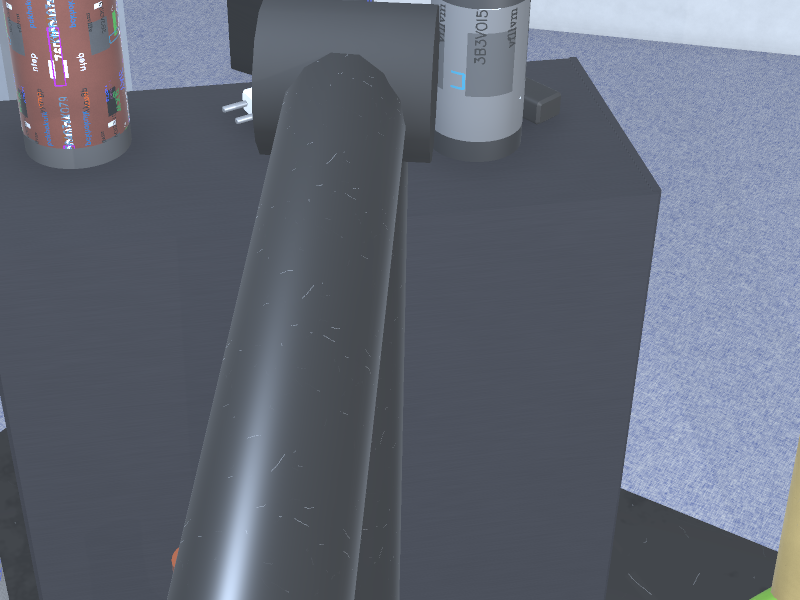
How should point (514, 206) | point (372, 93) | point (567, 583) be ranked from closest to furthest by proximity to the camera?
point (372, 93) → point (514, 206) → point (567, 583)

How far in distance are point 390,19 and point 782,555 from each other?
0.524 m

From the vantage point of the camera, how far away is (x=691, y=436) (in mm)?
2793

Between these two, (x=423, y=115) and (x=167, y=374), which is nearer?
(x=423, y=115)

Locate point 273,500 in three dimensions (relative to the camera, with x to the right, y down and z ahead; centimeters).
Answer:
(-4.2, 6.6, 47.8)

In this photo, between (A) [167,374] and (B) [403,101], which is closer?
(B) [403,101]

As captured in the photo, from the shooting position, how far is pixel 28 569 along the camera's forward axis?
1.318 metres

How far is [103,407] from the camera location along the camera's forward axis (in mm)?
934

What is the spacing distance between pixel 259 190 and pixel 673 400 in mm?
2082

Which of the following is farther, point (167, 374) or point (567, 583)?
point (567, 583)

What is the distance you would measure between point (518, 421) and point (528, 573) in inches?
6.11

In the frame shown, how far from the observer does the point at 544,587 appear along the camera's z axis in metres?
1.115

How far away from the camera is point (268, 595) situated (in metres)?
0.448

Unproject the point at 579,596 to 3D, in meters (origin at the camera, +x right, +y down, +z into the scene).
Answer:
(0.140, 0.231, 1.129)

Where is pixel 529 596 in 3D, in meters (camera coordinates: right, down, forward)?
(0.100, 0.229, 1.118)

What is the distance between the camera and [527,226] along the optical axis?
91.4 centimetres

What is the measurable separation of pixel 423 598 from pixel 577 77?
1.330 ft

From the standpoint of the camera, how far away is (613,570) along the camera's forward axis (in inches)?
52.21

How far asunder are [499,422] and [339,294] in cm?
45.9

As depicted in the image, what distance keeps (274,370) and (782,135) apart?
11.252 ft

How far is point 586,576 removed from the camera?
1.117m

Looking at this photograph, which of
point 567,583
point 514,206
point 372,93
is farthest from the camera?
point 567,583

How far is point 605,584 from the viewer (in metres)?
1.126
